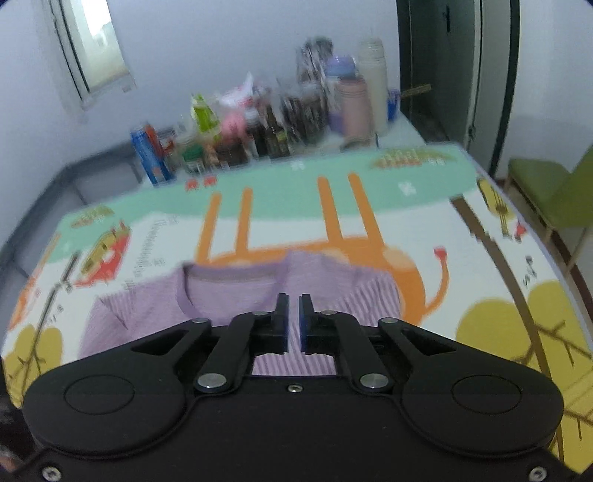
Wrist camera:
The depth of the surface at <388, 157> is 22.2 in.
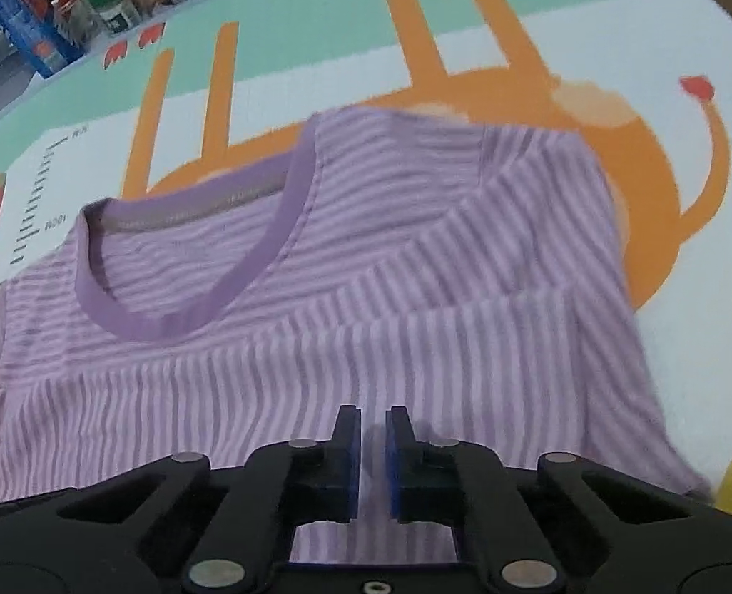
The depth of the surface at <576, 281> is 7.8 in.
